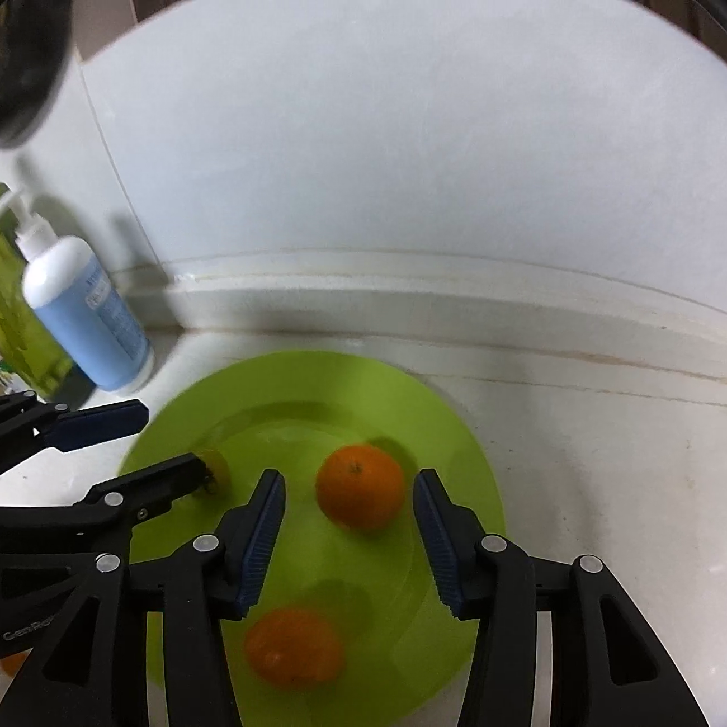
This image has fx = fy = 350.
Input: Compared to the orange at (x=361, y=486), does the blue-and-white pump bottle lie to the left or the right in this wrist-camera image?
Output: Left.
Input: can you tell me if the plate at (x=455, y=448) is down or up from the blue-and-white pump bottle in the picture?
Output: Down.
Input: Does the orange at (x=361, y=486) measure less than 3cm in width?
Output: Nope.
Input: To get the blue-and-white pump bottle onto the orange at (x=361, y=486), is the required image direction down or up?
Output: Down.
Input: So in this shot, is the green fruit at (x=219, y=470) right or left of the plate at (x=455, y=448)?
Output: Left.
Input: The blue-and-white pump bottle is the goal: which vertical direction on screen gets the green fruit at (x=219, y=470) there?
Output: Up.
